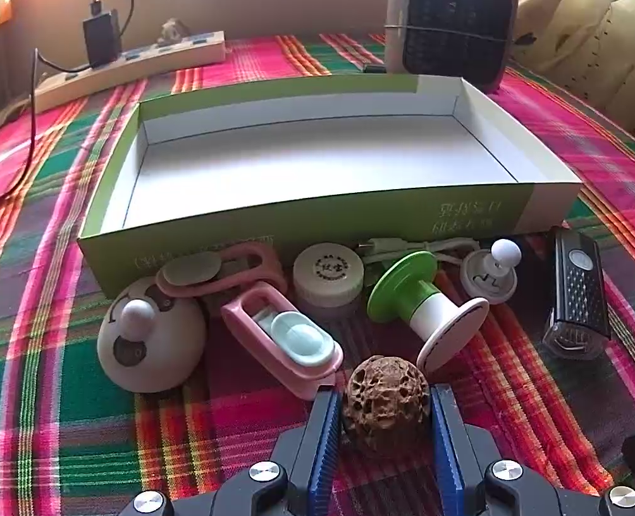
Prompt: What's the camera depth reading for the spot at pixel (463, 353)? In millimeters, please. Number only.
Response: 138

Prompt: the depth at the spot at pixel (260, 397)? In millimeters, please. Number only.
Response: 127

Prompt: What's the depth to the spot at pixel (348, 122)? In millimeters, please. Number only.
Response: 266

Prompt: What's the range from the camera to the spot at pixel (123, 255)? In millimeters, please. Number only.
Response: 143

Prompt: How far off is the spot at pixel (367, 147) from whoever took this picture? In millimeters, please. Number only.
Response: 242

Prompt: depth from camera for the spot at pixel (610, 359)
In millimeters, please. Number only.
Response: 131

